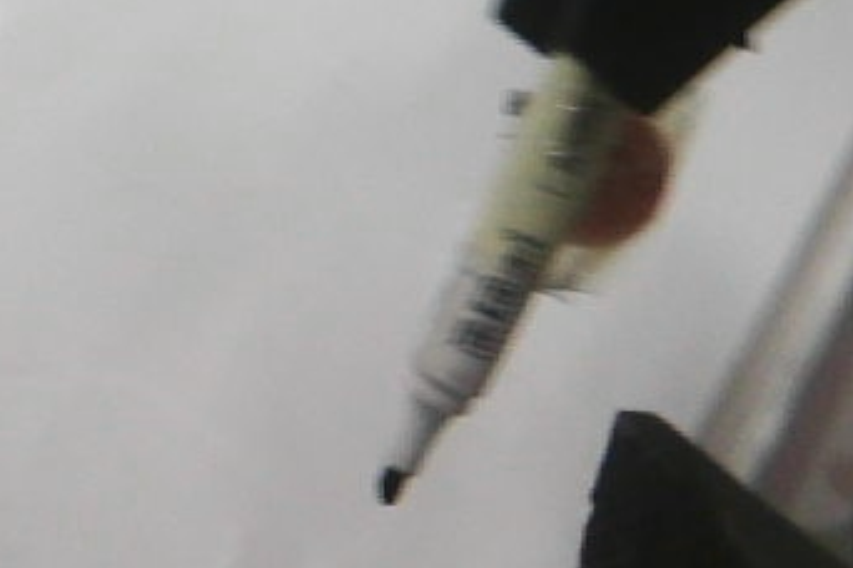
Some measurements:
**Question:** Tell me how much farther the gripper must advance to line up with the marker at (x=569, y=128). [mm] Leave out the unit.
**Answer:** 90

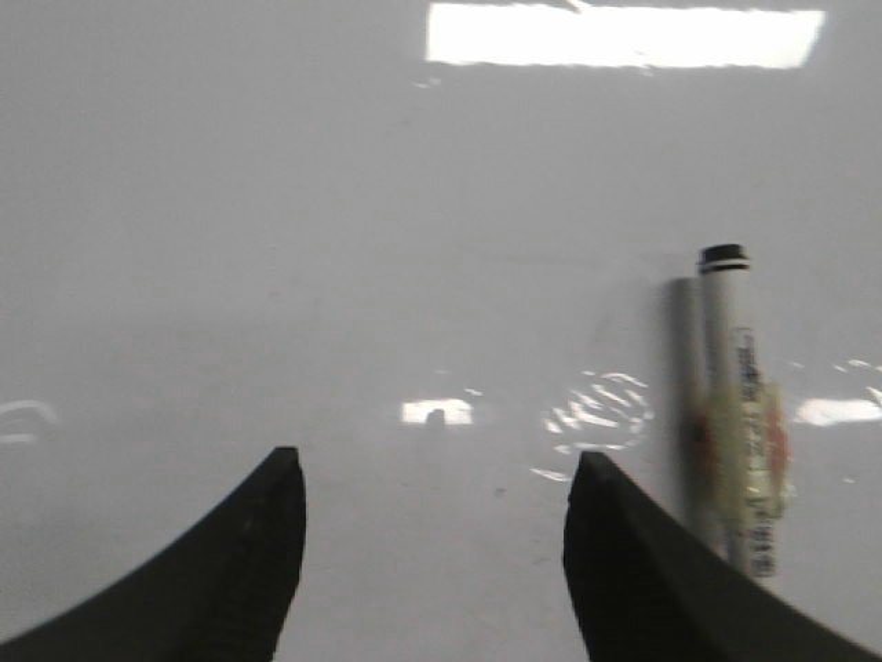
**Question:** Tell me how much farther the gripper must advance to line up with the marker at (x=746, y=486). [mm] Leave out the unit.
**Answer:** 80

